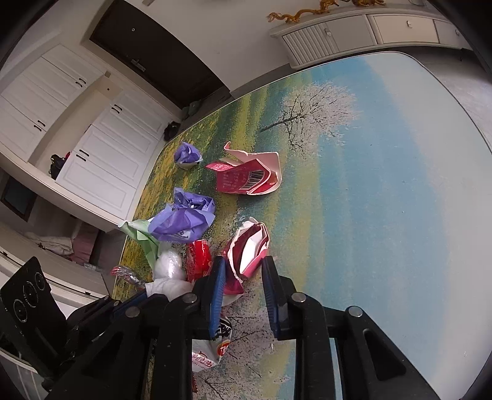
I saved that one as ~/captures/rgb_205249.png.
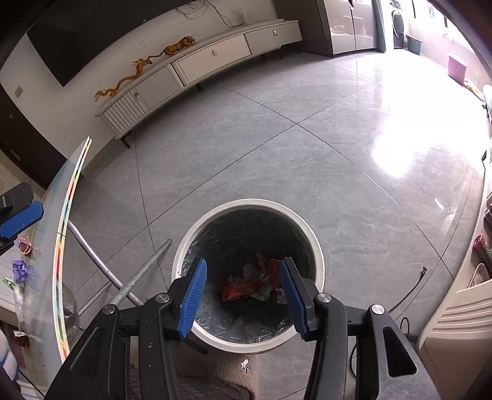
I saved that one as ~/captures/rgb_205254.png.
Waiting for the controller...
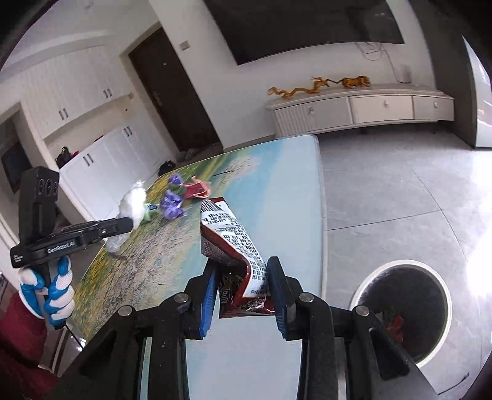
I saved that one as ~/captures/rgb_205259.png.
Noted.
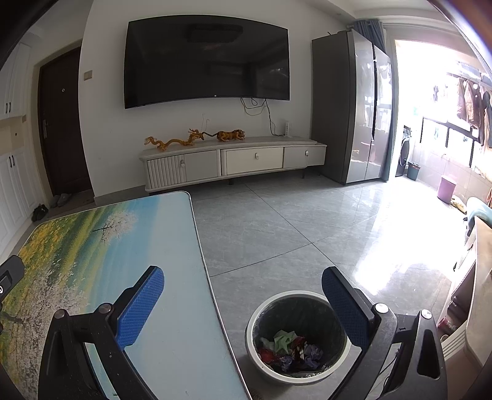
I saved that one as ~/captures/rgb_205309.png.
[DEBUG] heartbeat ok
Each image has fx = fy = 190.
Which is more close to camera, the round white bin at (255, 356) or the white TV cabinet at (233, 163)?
round white bin
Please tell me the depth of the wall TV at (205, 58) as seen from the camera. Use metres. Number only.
1.183
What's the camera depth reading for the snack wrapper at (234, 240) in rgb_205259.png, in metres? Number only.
0.104
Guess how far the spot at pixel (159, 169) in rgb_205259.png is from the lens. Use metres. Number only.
2.458
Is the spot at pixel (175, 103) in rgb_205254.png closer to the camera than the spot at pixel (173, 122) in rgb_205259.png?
yes
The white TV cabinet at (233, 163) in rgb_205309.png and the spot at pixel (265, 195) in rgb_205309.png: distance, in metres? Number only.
0.379
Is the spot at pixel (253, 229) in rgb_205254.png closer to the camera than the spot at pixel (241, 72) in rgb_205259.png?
yes
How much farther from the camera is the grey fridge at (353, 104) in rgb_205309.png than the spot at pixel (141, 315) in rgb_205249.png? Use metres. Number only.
1.290
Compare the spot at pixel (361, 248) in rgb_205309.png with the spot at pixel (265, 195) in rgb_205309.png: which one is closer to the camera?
spot at pixel (361, 248) in rgb_205309.png
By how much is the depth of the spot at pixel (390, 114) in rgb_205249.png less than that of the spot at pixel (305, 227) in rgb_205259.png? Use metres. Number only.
0.113
